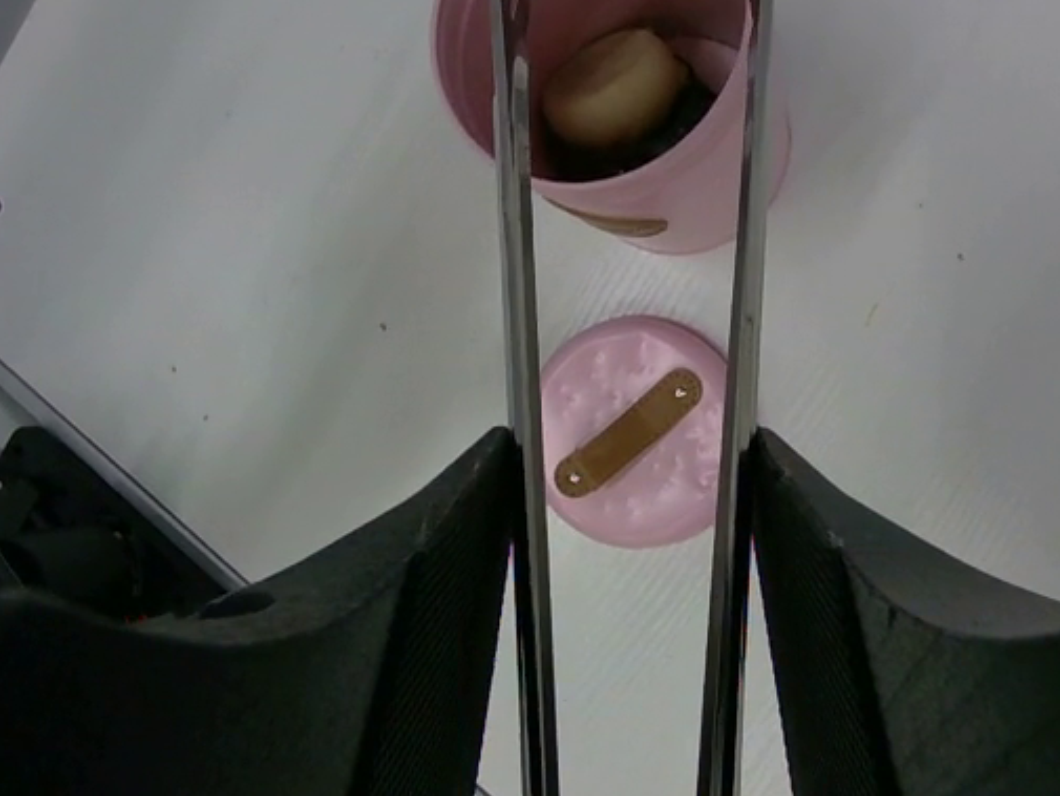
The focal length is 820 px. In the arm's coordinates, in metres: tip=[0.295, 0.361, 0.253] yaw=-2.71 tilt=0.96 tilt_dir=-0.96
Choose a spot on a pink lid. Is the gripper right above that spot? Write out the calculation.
Pink lid: at (653, 498)
Where the gripper would land: (755, 415)
Offset right in the image ≈ -0.044 m
Offset up in the image ≈ -0.037 m
Image right, in the arm's axes = (cos(yaw), sin(yaw)) = (cos(-2.71), sin(-2.71)) = (-0.908, -0.418)
Image up, in the arm's axes = (-sin(yaw), cos(yaw)) = (0.418, -0.908)
Move = offset right · image right + offset up · image up = -0.044 · (-0.908, -0.418) + (-0.037) · (0.418, -0.908) = (0.024, 0.052) m
New position = tip + move = (0.295, 0.361) + (0.024, 0.052) = (0.319, 0.413) m
Length of the move = √(0.024² + 0.052²) = 0.057 m
Lined up (within 0.02 m)? 0.057 ≥ 0.02, so no
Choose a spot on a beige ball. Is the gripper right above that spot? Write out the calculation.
Beige ball: at (611, 93)
Where the gripper would land: (755, 415)
Offset right in the image ≈ -0.049 m
Offset up in the image ≈ 0.130 m
Image right, in the arm's axes = (cos(yaw), sin(yaw)) = (cos(-2.71), sin(-2.71)) = (-0.908, -0.418)
Image up, in the arm's axes = (-sin(yaw), cos(yaw)) = (0.418, -0.908)
Move = offset right · image right + offset up · image up = -0.049 · (-0.908, -0.418) + 0.130 · (0.418, -0.908) = (0.099, -0.098) m
New position = tip + move = (0.295, 0.361) + (0.099, -0.098) = (0.394, 0.263) m
Length of the move = √(0.099² + (-0.098)²) = 0.139 m
Lined up (within 0.02 m)? 0.139 ≥ 0.02, so no
